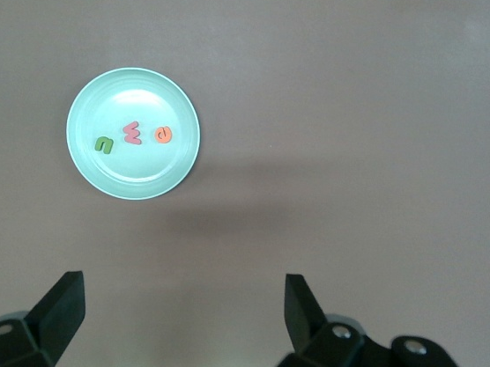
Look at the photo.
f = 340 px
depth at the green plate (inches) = 21.0
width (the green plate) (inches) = 7.9
